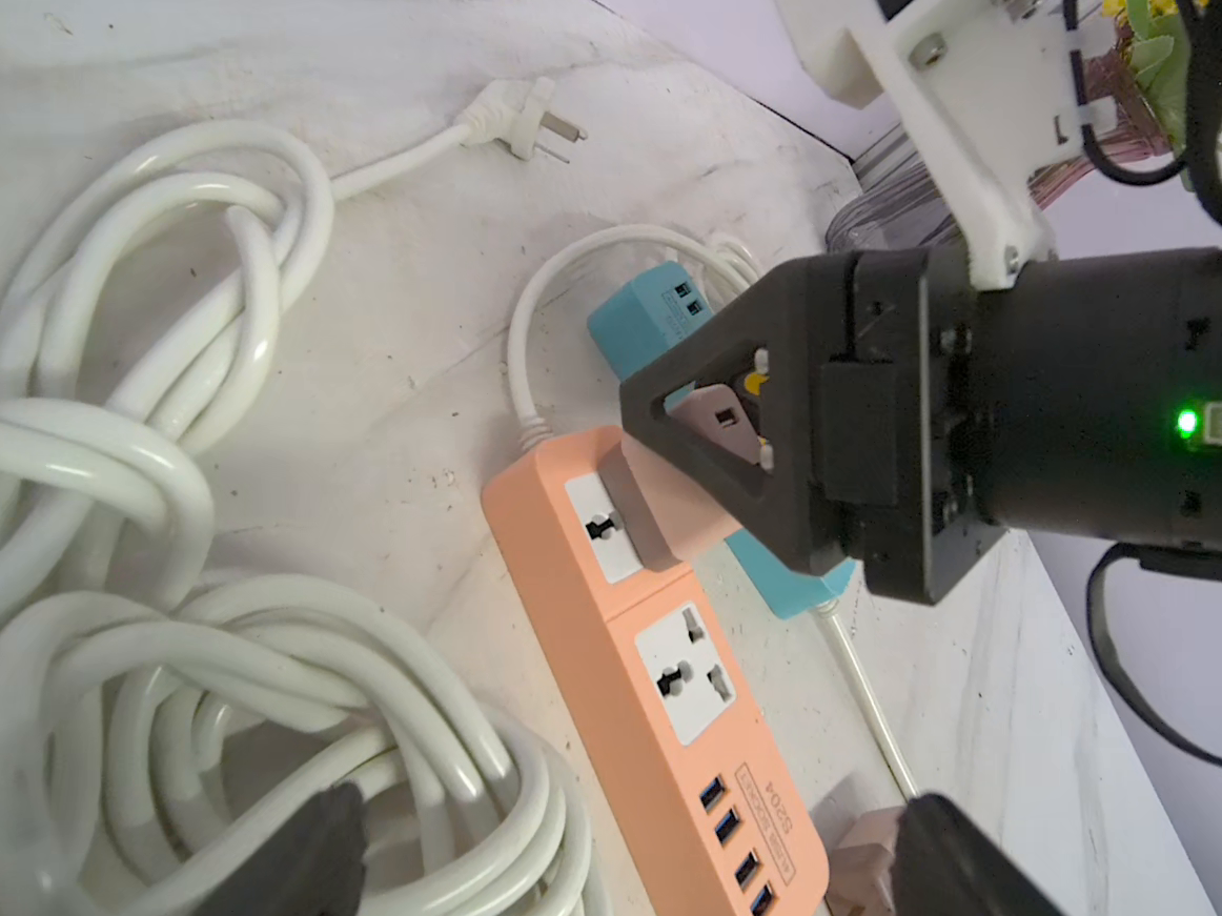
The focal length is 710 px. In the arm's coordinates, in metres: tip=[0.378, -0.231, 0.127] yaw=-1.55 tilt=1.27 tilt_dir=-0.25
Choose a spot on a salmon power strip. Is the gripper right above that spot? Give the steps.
Salmon power strip: at (651, 675)
Going straight down, the gripper lands at: (396, 907)
Gap right in the picture ≈ 0.071 m
Gap up in the picture ≈ 0.065 m
Picture right, in the arm's axes = (cos(yaw), sin(yaw)) = (cos(-1.55), sin(-1.55)) = (0.021, -1.000)
Picture up, in the arm's axes = (-sin(yaw), cos(yaw)) = (1.000, 0.021)
Move = gap right · picture right + gap up · picture up = 0.071 · (0.021, -1.000) + 0.065 · (1.000, 0.021) = (0.066, -0.070) m
Target = tip + move = (0.378, -0.231) + (0.066, -0.070) = (0.444, -0.301) m
Distance to move = √(0.066² + (-0.070)²) = 0.096 m
Lined up (within 0.02 m)? 0.096 ≥ 0.02, so no
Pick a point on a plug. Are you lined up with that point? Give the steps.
Plug: at (667, 489)
Going straight down, the gripper lands at: (396, 907)
Gap right in the picture ≈ 0.054 m
Gap up in the picture ≈ 0.108 m
Picture right, in the arm's axes = (cos(yaw), sin(yaw)) = (cos(-1.55), sin(-1.55)) = (0.021, -1.000)
Picture up, in the arm's axes = (-sin(yaw), cos(yaw)) = (1.000, 0.021)
Move = gap right · picture right + gap up · picture up = 0.054 · (0.021, -1.000) + 0.108 · (1.000, 0.021) = (0.109, -0.052) m
Target = tip + move = (0.378, -0.231) + (0.109, -0.052) = (0.487, -0.283) m
Distance to move = √(0.109² + (-0.052)²) = 0.121 m
Lined up (within 0.02 m)? 0.121 ≥ 0.02, so no
